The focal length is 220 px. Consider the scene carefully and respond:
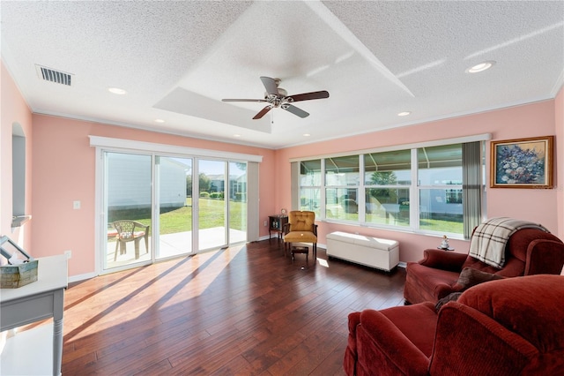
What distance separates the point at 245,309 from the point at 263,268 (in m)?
1.26

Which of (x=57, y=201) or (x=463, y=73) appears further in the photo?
(x=57, y=201)

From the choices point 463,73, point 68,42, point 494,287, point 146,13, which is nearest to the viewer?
point 494,287

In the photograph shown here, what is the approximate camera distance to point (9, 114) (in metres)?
2.03

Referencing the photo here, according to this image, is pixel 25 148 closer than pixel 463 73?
No

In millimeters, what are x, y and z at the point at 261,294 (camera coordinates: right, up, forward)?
(-277, -1418, 2932)

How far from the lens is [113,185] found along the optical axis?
3729mm

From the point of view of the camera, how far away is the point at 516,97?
2.74 m

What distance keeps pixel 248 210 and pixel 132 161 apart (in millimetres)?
2656

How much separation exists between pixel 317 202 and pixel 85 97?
451 cm

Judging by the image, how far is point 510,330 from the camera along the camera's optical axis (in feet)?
2.37

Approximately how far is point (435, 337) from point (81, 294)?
394 centimetres

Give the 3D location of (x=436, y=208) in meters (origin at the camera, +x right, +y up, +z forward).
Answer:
(2.57, -0.34, 3.65)

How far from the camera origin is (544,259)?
1750 millimetres

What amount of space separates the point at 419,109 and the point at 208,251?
4.70 m

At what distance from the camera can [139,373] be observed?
169cm

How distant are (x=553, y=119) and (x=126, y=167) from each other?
6.16 m

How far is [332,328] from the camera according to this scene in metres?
2.23

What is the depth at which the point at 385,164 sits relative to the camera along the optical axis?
4223 mm

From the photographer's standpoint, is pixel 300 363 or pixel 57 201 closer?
pixel 300 363

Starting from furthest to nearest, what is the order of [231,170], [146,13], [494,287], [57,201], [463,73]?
[231,170], [57,201], [463,73], [146,13], [494,287]

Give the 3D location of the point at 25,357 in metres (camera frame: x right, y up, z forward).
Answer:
(-2.00, -1.32, 1.71)

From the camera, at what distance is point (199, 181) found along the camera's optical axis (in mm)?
4715
